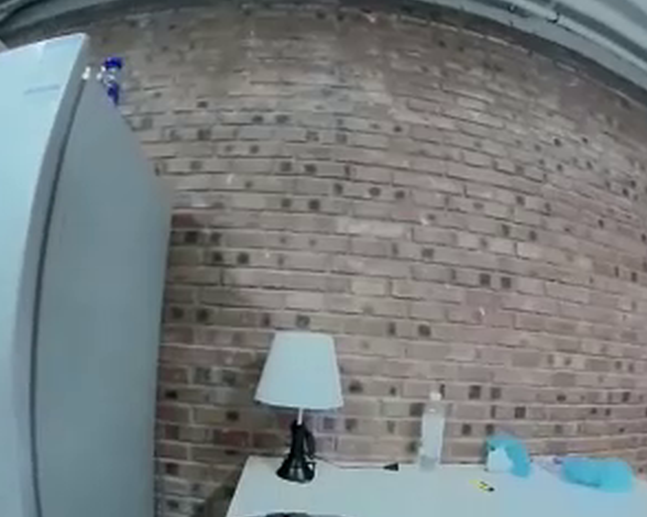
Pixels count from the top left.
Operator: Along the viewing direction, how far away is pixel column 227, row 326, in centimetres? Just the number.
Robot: 89.1
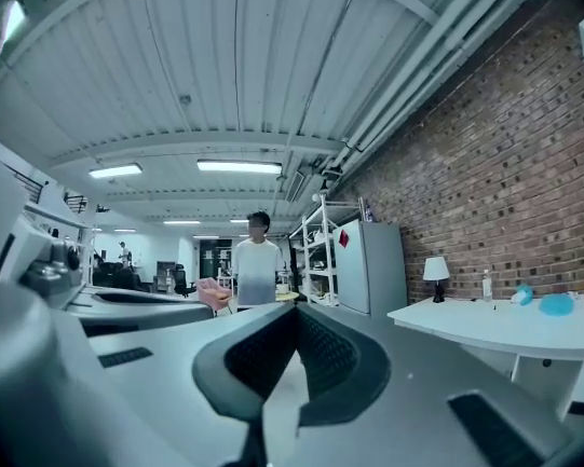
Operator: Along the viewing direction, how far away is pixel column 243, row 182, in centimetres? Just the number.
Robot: 331.0
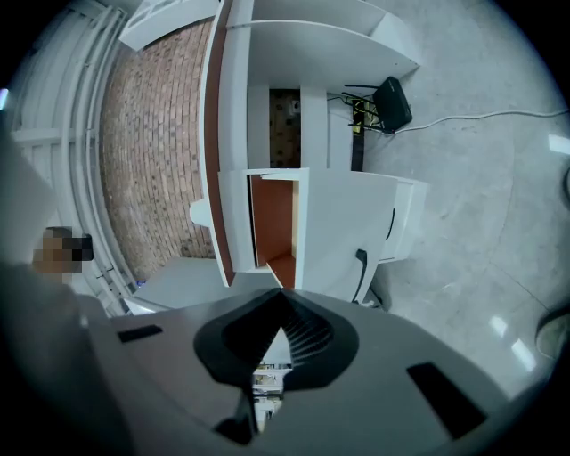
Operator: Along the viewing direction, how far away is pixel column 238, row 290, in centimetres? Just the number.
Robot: 68.1
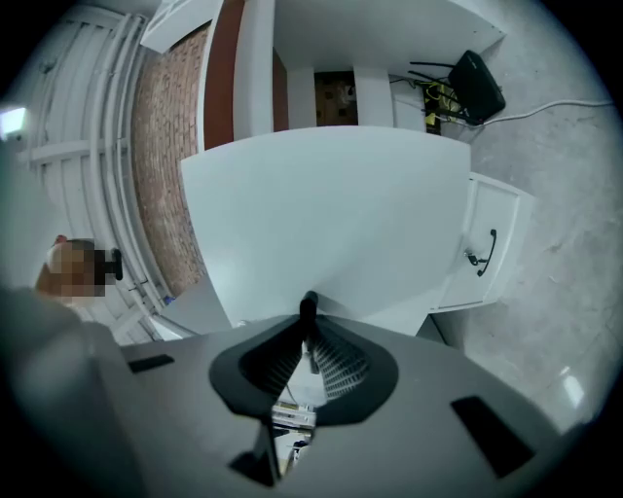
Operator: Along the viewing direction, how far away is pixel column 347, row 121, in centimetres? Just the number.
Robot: 55.4
